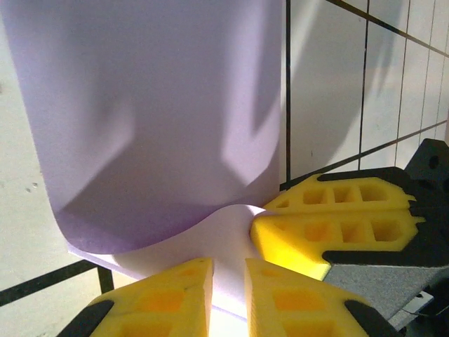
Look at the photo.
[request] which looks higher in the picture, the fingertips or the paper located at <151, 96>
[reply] The paper located at <151, 96>
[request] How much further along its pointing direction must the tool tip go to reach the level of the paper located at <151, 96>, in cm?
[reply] About 2.1 cm
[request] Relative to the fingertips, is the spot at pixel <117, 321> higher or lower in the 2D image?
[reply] Lower
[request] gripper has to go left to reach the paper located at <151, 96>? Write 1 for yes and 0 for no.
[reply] 1
